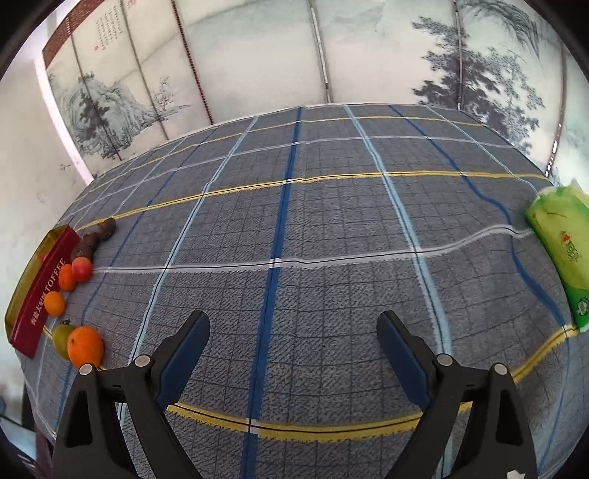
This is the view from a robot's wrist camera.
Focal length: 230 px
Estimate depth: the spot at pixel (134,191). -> 34 centimeters
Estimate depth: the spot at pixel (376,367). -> 10 centimeters
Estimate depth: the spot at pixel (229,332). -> 13 centimeters
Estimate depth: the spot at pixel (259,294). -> 15 centimeters
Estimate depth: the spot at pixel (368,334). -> 12 centimeters
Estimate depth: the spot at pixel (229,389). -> 11 centimeters
